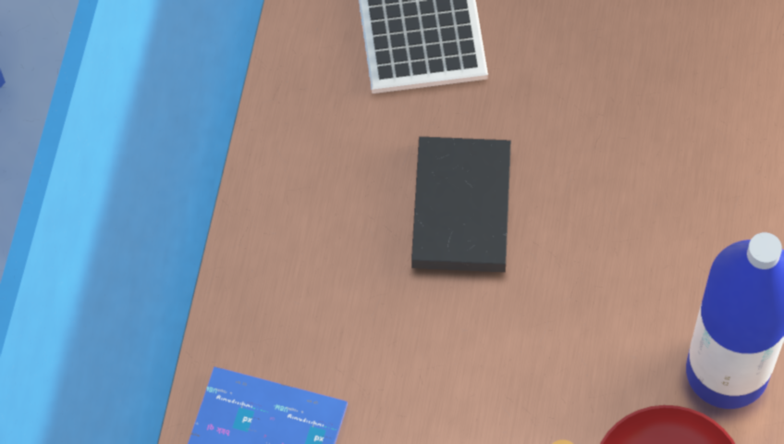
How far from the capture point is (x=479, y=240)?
94.99 inches

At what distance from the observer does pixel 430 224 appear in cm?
242.2

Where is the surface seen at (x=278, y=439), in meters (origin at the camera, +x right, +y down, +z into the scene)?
(-0.117, 0.225, 2.337)

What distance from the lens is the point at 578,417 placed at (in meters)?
2.35

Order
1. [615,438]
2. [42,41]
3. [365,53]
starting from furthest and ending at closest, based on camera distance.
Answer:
[42,41]
[365,53]
[615,438]

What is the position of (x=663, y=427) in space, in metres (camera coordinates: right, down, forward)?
(0.279, 0.212, 2.323)

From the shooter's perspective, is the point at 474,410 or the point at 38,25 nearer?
the point at 474,410

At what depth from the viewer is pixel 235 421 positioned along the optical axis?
234.7 cm

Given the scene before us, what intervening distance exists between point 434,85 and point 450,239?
0.652ft

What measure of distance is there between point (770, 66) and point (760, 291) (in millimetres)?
475

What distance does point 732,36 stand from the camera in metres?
2.54

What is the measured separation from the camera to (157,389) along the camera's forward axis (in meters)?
3.03

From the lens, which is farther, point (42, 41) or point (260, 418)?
point (42, 41)

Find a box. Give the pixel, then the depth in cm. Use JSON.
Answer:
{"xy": [461, 204], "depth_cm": 243.1}

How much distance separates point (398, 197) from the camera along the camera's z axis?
246.1 cm

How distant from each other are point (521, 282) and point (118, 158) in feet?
1.64

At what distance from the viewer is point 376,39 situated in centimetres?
252.6

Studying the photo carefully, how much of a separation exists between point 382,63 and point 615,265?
0.35m
